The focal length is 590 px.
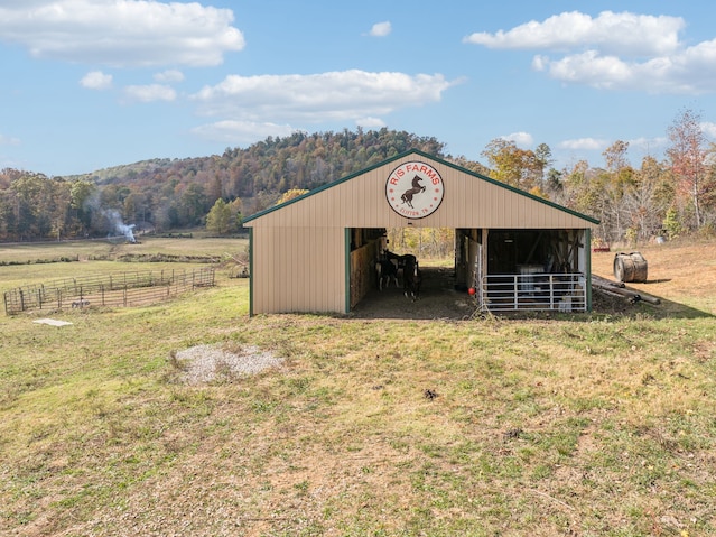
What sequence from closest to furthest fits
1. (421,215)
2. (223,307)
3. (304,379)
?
(304,379)
(421,215)
(223,307)

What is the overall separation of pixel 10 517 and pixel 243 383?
4757 millimetres

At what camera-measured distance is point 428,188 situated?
16.7 meters

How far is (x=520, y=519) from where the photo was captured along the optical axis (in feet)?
20.4

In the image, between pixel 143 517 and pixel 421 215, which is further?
pixel 421 215

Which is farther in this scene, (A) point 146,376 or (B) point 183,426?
(A) point 146,376

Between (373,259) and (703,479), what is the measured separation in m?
17.3

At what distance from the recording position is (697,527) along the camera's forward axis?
5907 mm

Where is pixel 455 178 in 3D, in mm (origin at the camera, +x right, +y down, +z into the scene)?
(2753, -2532, 16654)

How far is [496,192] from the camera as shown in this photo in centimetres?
1661

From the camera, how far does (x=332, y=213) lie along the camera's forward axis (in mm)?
16969

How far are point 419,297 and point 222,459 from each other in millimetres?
12471

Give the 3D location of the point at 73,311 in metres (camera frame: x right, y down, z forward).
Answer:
(-11.99, 1.79, 24.85)

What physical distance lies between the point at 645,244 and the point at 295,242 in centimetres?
2878

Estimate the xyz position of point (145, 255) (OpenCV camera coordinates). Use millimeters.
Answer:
(-21973, -1388, 60864)

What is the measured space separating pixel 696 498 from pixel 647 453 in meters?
1.09

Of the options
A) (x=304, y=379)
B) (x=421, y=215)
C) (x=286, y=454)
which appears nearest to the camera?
(x=286, y=454)

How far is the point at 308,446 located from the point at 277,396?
2262 mm

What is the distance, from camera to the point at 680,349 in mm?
12158

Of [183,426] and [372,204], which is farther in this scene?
[372,204]

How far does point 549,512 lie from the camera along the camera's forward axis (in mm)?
6307

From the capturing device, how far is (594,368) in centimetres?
1094

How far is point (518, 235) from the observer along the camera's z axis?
2190 centimetres
